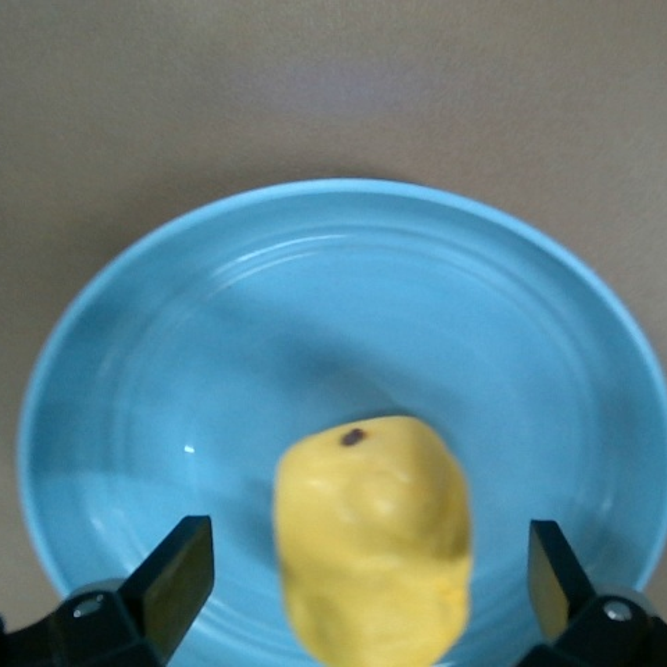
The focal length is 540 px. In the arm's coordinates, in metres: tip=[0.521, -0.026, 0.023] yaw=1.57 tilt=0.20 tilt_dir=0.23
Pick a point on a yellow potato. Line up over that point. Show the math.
Yellow potato: pixel (374, 535)
Spot straight below the gripper: (375, 531)
Error right in the picture ≈ 0.001 m
Error up in the picture ≈ 0.014 m
Picture right, in the arm's axes = (cos(yaw), sin(yaw)) = (cos(1.57), sin(1.57)) = (0.001, 1.000)
Picture up, in the arm's axes = (-sin(yaw), cos(yaw)) = (-1.000, 0.001)
Move = error right × picture right + error up × picture up = 0.001 × (0.001, 1.000) + 0.014 × (-1.000, 0.001) = (-0.014, 0.001) m
Goal = tip + move = (0.521, -0.026) + (-0.014, 0.001) = (0.507, -0.025) m
Length of the move = √((-0.014)² + 0.001²) = 0.014 m
Lined up already (within 0.02 m)? 0.014 < 0.02, so yes
